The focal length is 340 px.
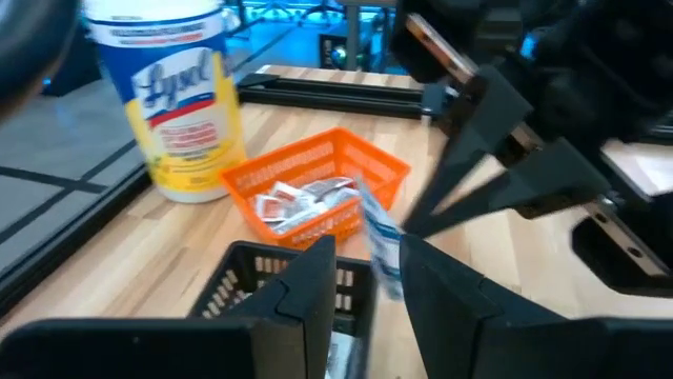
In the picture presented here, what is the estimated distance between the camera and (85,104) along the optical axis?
2708mm

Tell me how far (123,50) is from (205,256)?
19.1 cm

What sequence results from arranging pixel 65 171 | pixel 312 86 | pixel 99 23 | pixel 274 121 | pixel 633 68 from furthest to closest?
1. pixel 65 171
2. pixel 312 86
3. pixel 274 121
4. pixel 99 23
5. pixel 633 68

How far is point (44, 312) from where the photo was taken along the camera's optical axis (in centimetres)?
27.7

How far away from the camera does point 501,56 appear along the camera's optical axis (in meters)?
0.162

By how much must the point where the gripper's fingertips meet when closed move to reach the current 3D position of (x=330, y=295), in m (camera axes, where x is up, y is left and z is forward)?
(-0.007, 0.012, -0.023)

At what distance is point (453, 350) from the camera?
0.226 ft

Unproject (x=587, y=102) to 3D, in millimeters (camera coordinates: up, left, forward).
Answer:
(37, -102, 138)

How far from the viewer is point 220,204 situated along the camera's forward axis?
38.3 centimetres

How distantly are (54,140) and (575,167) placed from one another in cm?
294.1

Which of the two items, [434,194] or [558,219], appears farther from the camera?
[558,219]

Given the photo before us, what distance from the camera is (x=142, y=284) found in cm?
29.8

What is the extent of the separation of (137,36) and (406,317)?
31.3 cm

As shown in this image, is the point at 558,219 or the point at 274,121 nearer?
the point at 558,219

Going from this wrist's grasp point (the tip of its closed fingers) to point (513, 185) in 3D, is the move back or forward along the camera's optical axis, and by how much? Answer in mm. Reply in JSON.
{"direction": "forward", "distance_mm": 41}

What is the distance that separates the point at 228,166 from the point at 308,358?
33.7 cm

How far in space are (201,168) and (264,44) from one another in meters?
3.617

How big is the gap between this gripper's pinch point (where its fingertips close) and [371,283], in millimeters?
130

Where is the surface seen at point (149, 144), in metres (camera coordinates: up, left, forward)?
(0.048, 0.188, 0.338)

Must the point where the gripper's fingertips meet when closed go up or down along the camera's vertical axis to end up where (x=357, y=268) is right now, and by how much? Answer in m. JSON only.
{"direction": "down", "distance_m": 0.036}

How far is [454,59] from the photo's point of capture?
6.52 inches

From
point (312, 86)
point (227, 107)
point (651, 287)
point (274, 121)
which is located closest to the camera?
point (651, 287)

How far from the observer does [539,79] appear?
6.05 inches

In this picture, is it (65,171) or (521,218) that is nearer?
(521,218)

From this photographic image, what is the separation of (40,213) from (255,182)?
193.2 centimetres

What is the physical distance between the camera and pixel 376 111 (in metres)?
0.555

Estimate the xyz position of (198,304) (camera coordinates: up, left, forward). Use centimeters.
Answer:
(-7.3, 9.1, 22.0)
